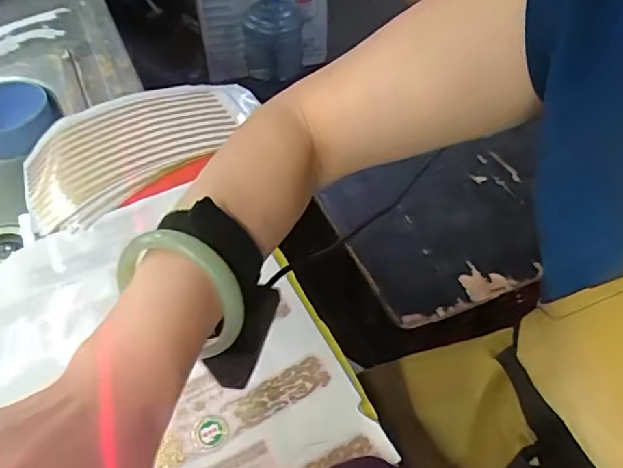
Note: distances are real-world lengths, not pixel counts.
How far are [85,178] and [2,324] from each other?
0.179 m

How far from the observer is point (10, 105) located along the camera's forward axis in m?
0.661

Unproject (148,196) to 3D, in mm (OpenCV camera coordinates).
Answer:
(-165, -37, 524)

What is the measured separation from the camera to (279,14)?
1736 mm

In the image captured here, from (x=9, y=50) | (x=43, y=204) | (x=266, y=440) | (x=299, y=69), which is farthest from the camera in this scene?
(x=299, y=69)

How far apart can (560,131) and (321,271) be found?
2.518ft

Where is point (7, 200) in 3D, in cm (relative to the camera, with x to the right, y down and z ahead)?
(-40.1, -4.4, 67.6)

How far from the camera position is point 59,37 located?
757 mm

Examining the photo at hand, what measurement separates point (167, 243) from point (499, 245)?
846mm

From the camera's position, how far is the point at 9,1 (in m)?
0.820

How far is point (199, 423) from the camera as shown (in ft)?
1.217

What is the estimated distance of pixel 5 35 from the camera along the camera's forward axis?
0.761 m

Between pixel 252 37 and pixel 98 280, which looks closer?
pixel 98 280

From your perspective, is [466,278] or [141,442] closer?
[141,442]

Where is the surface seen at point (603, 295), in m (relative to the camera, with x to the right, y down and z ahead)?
(0.135, 0.029, 0.250)

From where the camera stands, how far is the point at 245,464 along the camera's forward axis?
1.154ft

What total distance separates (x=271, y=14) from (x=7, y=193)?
1242mm

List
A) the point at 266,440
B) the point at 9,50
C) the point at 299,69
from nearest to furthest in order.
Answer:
the point at 266,440, the point at 9,50, the point at 299,69

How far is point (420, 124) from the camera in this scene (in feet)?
0.995

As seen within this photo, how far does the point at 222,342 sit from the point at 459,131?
17.6cm

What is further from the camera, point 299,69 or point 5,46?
point 299,69

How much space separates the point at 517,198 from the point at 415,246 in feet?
0.749

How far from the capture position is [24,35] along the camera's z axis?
2.495 feet
